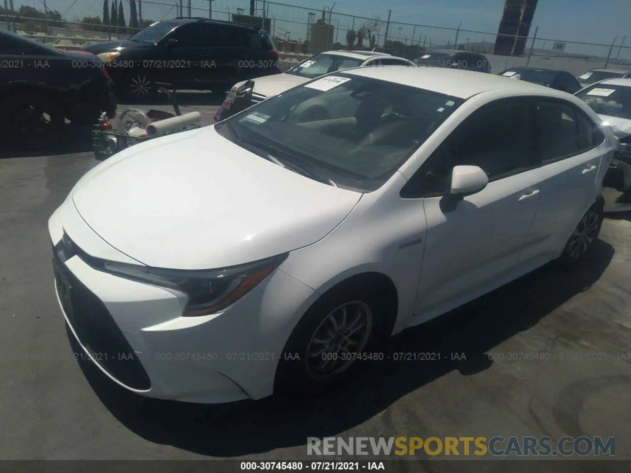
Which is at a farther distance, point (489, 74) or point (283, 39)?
point (283, 39)

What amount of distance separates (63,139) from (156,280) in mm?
6209

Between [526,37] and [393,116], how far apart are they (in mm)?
26313

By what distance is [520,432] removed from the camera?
9.05 feet

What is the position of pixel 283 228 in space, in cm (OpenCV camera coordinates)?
(-16, -4, 235)

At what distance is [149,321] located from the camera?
2146 millimetres

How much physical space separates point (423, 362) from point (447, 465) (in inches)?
31.0

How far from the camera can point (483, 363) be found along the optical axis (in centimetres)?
327

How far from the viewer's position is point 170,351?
2.16 m

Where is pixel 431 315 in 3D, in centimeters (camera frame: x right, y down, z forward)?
(76, 52, 316)

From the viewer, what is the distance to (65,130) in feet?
23.3

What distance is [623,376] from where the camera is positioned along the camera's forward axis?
10.9ft

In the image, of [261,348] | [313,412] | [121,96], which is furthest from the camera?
[121,96]

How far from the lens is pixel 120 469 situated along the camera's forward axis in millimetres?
2275

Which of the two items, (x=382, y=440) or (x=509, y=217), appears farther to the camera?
(x=509, y=217)

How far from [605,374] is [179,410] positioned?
9.28ft

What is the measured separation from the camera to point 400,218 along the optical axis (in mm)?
2688

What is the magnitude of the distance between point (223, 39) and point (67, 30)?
903cm

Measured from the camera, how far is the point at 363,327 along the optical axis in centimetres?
281

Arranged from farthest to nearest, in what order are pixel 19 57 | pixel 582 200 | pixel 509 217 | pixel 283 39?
1. pixel 283 39
2. pixel 19 57
3. pixel 582 200
4. pixel 509 217

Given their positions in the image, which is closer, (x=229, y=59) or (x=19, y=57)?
(x=19, y=57)

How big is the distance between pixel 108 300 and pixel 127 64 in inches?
375

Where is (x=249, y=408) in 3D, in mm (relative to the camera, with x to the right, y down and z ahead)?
(-368, 959, 2691)
